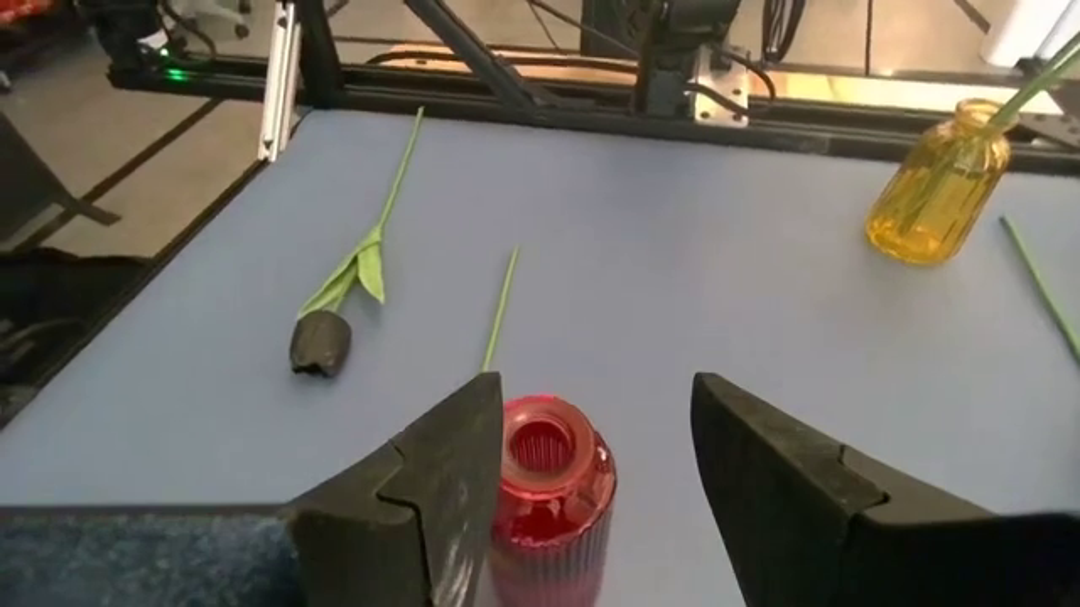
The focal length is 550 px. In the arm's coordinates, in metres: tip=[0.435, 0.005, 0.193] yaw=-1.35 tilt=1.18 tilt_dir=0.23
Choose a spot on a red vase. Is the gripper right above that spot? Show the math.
Red vase: at (557, 491)
Spot straight below the gripper: below the image
Offset right in the image ≈ -0.008 m
Offset up in the image ≈ 0.013 m
Image right, in the arm's axes = (cos(yaw), sin(yaw)) = (cos(-1.35), sin(-1.35)) = (0.219, -0.976)
Image up, in the arm's axes = (-sin(yaw), cos(yaw)) = (0.976, 0.219)
Move = offset right × image right + offset up × image up = -0.008 × (0.219, -0.976) + 0.013 × (0.976, 0.219) = (0.011, 0.011) m
New position = tip + move = (0.435, 0.005) + (0.011, 0.011) = (0.446, 0.016) m
Distance to move = √(0.011² + 0.011²) = 0.016 m
Lined up (within 0.02 m)? 0.016 < 0.02, so yes
